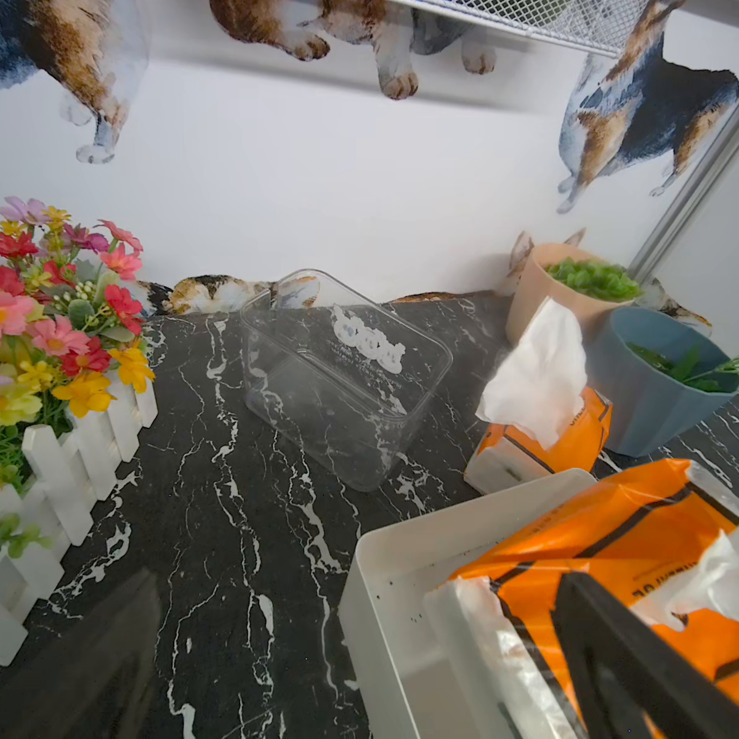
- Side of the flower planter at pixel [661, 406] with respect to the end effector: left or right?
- Looks like right.
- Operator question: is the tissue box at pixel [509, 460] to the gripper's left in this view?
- no
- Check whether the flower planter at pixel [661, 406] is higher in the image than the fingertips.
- Yes.
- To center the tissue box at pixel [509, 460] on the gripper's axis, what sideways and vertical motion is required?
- Move 134 mm right and 158 mm down.
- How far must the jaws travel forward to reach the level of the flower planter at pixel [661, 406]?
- That'd be 291 mm.
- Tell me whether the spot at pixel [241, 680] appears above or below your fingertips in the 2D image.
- The spot at pixel [241, 680] appears below the fingertips in the 2D image.
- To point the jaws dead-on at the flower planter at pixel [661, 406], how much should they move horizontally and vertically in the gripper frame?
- You'd move 303 mm right and 139 mm down.
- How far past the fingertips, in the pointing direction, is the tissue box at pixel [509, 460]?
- 236 mm along the approach axis.
